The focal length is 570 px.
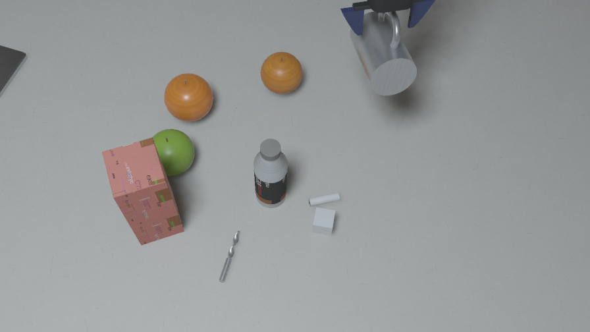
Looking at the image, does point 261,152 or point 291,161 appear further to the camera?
point 291,161

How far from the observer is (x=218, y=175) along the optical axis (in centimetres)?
96.2

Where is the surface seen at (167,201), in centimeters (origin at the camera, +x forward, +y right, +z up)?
(80.6, -18.0, -5.1)

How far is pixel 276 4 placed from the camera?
1149 mm

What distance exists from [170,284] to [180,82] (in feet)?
1.089

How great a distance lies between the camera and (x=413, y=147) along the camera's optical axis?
3.282 feet

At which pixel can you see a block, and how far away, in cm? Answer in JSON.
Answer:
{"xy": [323, 221], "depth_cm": 89.5}

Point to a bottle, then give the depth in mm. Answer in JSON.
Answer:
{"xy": [270, 174], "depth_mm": 837}

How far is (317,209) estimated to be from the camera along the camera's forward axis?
0.904 m

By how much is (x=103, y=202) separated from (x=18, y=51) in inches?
14.26

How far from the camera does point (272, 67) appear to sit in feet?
3.254

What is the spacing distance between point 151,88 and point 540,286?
741 mm

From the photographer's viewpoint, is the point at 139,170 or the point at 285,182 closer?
the point at 139,170

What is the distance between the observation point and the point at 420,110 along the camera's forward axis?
1037mm

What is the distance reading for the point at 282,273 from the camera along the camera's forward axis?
88.5 cm

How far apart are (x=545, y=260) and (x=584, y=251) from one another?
69mm

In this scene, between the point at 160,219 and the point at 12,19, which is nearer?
the point at 160,219

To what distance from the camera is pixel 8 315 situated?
2.759 ft

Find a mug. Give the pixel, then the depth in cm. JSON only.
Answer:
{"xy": [384, 54], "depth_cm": 78.2}

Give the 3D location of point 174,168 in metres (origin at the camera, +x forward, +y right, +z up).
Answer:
(0.915, -0.193, -0.005)
